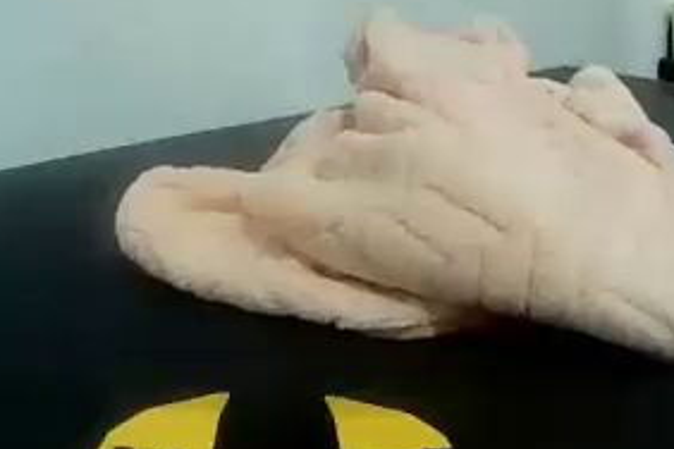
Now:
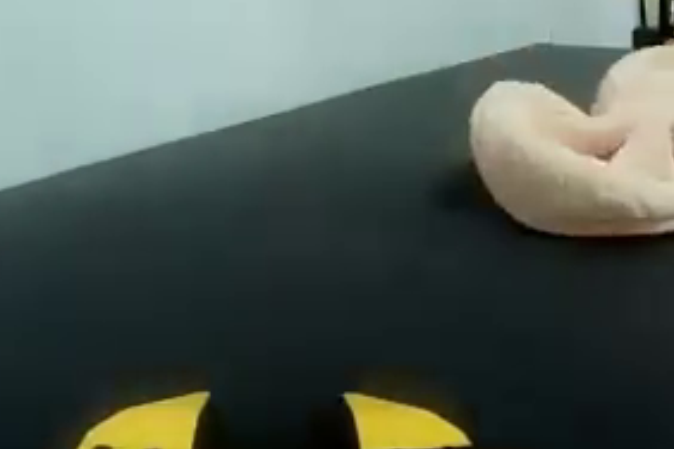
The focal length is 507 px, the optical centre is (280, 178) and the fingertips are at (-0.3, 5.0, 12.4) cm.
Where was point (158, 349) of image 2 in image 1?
[180, 350]
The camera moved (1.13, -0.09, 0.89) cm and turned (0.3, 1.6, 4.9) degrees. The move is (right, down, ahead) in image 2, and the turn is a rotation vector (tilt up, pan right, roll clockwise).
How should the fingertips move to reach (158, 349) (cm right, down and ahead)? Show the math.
In image 1: (180, 350)
Lens distortion: too large to triangulate
Estimated depth ~ 16.4 cm
Right of the camera ~ -4.2 cm
Down from the camera ~ 5.9 cm
From the fingertips = (right, down, depth) - fingertips = (-4.2, 5.9, 16.4) - (-0.3, 5.0, 12.4) = (-3.9, 0.9, 4.0) cm
Would the fingertips close on that exact spot? no
